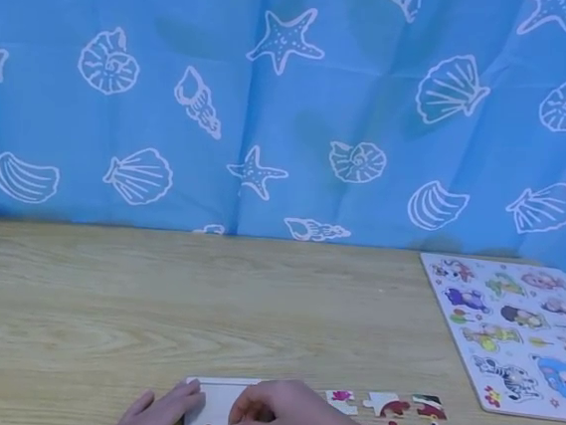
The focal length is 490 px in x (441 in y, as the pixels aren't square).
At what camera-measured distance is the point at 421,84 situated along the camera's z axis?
648 mm

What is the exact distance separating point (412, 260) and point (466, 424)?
29.6 cm

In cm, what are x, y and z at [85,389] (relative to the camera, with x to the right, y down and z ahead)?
(-20.1, 19.9, 48.5)

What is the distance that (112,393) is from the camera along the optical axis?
1.599ft

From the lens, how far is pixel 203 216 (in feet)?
2.44

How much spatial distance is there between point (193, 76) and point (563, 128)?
50.8cm

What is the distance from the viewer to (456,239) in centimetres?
81.9

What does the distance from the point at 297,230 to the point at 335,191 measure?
3.59 inches

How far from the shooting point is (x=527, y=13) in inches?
24.46

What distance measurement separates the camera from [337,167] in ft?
2.30

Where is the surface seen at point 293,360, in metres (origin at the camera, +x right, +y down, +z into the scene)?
(0.011, 0.187, 0.571)

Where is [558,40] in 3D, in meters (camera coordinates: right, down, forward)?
(0.340, -0.237, 0.648)

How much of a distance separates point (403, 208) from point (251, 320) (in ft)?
1.00

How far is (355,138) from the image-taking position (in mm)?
682

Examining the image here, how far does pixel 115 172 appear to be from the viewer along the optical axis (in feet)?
2.22

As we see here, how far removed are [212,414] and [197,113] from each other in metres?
0.40

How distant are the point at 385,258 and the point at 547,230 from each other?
0.860ft

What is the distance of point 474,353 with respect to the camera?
62.0cm
